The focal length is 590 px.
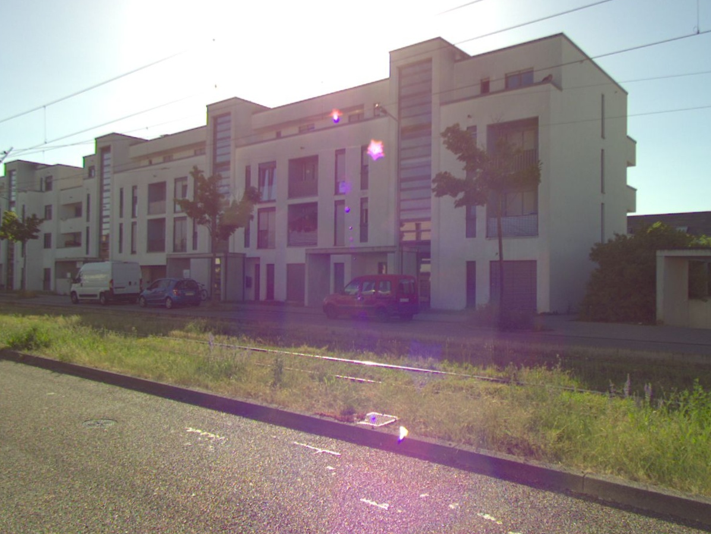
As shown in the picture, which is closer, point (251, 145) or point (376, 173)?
point (376, 173)

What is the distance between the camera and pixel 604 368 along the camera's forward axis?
10.2 m

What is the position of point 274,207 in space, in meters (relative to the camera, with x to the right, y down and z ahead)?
(-5.02, -3.58, 36.51)

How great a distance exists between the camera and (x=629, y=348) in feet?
44.3

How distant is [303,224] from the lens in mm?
36678

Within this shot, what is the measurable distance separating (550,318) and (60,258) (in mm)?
49537

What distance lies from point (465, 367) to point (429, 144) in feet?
68.2

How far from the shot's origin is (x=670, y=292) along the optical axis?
2068cm

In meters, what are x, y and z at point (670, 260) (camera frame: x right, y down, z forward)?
(10.93, -0.22, 20.67)

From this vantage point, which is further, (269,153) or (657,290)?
(269,153)

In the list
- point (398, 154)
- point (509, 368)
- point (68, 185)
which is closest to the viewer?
point (509, 368)

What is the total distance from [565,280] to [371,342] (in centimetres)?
1557

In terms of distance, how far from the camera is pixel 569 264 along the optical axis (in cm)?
2737

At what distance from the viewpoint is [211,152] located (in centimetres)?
4079

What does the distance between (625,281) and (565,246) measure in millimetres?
5430

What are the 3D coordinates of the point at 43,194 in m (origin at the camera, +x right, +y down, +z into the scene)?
(-31.96, -7.25, 60.26)

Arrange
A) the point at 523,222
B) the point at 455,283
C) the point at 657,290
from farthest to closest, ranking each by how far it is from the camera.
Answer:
the point at 455,283
the point at 523,222
the point at 657,290

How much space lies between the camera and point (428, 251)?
109 feet

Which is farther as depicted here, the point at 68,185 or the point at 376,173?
the point at 68,185

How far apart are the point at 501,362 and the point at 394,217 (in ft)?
67.7

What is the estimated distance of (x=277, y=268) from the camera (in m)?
36.1

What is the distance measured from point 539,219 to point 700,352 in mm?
13504

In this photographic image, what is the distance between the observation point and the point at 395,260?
101 feet
